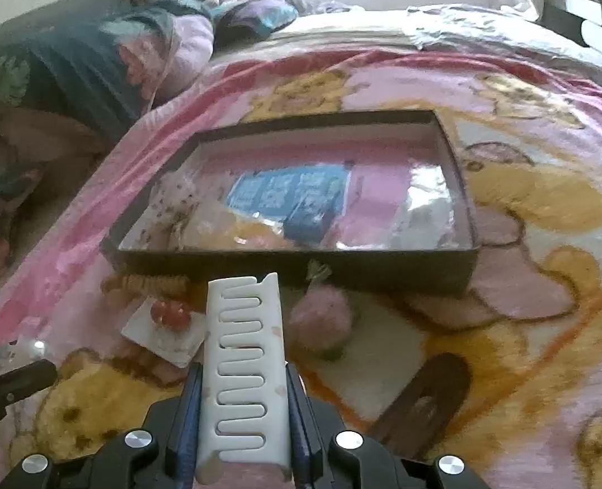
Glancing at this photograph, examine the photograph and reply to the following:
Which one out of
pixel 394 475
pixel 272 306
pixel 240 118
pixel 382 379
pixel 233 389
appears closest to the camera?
pixel 394 475

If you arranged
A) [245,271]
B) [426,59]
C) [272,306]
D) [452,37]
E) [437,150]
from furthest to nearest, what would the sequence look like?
[452,37] > [426,59] > [437,150] > [245,271] > [272,306]

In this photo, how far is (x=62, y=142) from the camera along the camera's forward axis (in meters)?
0.503

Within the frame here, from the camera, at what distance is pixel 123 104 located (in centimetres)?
50.5

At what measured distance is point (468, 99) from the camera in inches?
17.61

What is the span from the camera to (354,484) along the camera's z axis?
0.060 metres

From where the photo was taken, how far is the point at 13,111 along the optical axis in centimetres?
42.5

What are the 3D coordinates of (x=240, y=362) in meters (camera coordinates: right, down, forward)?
(-0.018, 0.037, 0.102)

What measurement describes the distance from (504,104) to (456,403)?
1.537 feet

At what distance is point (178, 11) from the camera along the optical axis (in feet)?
2.938

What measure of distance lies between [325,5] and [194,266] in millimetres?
2605

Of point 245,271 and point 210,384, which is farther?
point 245,271

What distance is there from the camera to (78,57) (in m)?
0.422

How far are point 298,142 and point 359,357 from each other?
0.936ft

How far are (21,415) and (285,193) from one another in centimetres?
31.7

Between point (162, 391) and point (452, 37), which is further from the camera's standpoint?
point (452, 37)

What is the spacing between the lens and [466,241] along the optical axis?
0.217 meters

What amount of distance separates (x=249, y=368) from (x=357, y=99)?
0.477 meters

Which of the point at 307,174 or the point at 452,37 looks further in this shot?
the point at 452,37

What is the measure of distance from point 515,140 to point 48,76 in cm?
66.6

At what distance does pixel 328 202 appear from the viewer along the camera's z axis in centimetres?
27.0

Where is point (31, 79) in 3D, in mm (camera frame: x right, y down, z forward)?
(-402, -285, 372)

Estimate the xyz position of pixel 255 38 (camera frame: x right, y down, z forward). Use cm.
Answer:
(-13.5, -78.5, 112.4)
